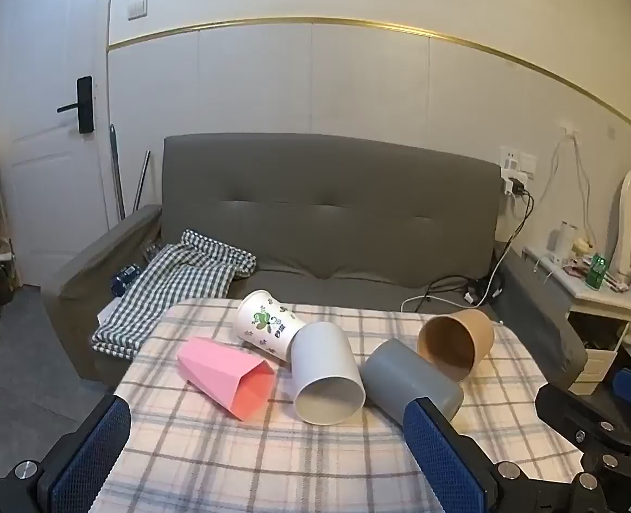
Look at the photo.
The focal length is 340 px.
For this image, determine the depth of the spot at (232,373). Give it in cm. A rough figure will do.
Roughly 29 cm from the viewpoint.
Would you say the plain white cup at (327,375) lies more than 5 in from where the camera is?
Yes.
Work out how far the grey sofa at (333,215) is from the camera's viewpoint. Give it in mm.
About 1055 mm.
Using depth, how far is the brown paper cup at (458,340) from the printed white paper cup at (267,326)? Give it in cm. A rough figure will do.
Just about 27 cm.
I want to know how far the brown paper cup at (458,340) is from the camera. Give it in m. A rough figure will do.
0.43 m or so.
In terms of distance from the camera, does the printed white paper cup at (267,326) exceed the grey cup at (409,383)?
Yes.
